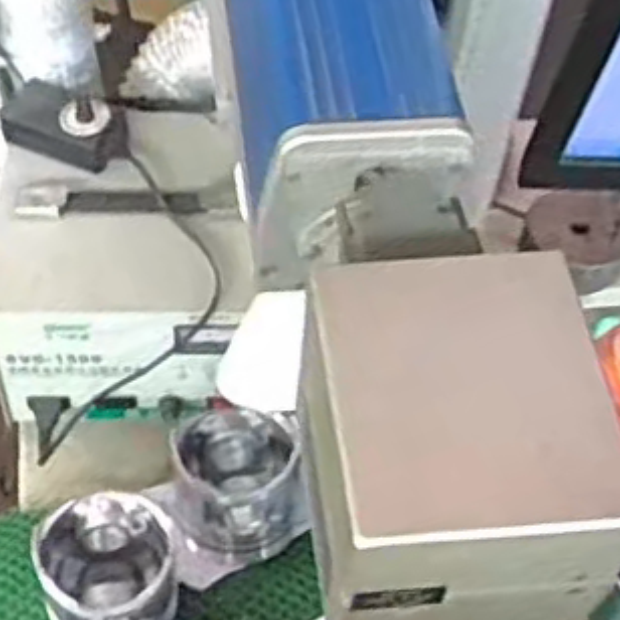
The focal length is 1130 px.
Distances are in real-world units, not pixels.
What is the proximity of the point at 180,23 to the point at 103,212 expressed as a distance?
17.1cm

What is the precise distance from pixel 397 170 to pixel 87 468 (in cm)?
47.0

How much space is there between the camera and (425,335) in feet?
1.294

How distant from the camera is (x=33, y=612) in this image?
75.8cm

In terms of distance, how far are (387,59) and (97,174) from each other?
38.5 centimetres

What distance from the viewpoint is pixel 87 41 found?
92.3 centimetres

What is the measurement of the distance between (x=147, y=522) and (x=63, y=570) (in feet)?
0.230

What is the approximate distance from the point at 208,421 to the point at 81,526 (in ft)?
0.409

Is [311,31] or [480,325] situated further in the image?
[311,31]

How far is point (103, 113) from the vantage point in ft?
2.763

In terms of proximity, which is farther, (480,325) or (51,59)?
(51,59)

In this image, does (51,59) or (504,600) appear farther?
(51,59)

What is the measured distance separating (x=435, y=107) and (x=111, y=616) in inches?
15.46

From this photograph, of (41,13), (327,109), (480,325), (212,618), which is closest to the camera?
(480,325)

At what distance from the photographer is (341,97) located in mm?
485

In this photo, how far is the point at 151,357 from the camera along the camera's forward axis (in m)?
0.811

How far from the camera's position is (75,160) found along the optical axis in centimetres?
82.8

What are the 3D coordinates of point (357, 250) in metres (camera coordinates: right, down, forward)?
(0.018, -0.023, 0.439)

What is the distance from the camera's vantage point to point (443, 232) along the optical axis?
0.441m

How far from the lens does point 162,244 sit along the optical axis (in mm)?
803

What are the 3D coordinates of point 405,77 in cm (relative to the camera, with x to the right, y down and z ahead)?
(4.1, -9.9, 49.1)

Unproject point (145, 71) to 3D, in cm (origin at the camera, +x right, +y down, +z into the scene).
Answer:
(-13.3, -19.2, 91.4)

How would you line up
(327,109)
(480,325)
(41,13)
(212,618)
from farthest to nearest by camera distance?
1. (41,13)
2. (212,618)
3. (327,109)
4. (480,325)
